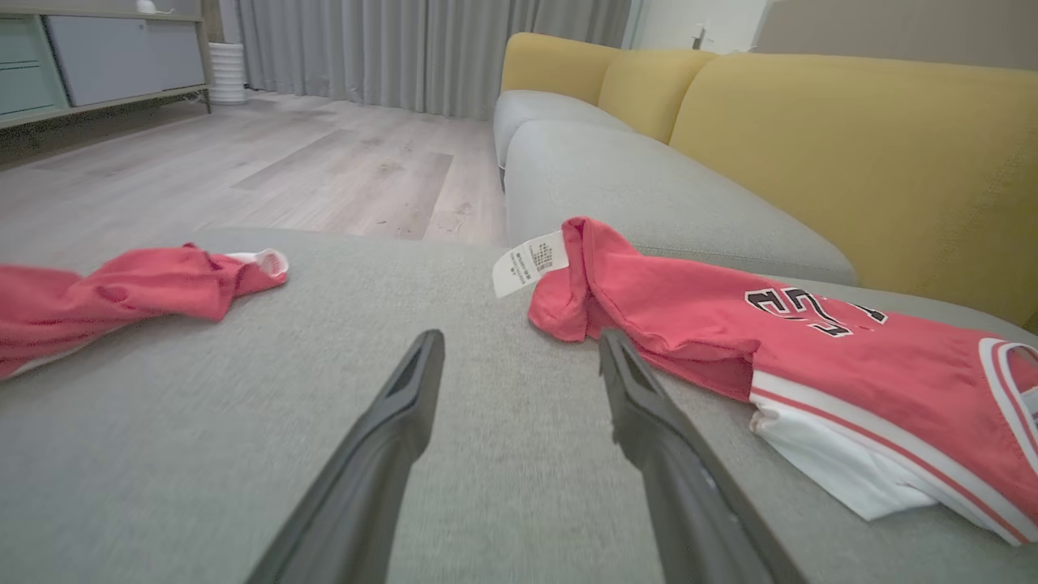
Physically, the tag located at <538, 256> is about 5.1 centimetres in length.
The tag located at <538, 256> is roughly 2.5 centimetres across.
Between the grey seat cushion located at <600, 173> and the tag located at <538, 256>, the lens is nearest to the tag.
